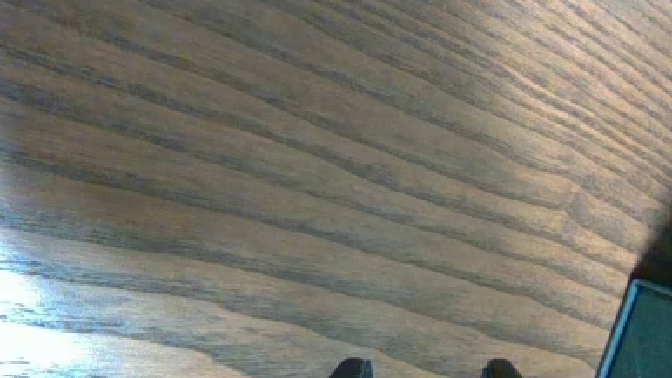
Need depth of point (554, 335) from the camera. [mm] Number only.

206

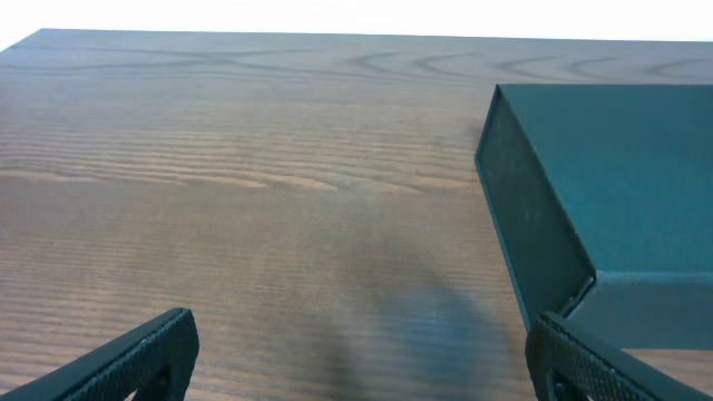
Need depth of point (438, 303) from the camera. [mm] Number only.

246

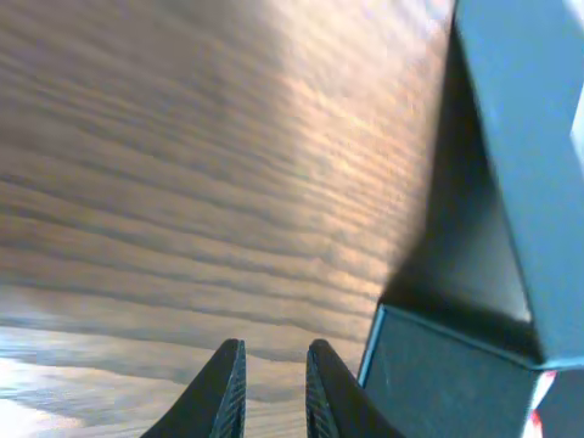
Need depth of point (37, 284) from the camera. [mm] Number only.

115

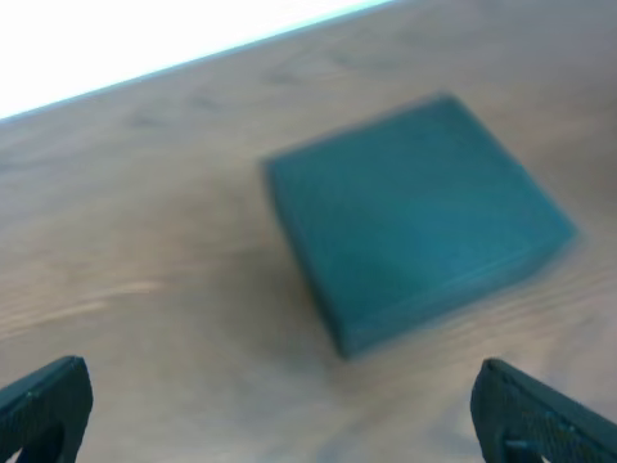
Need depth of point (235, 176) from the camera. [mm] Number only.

491

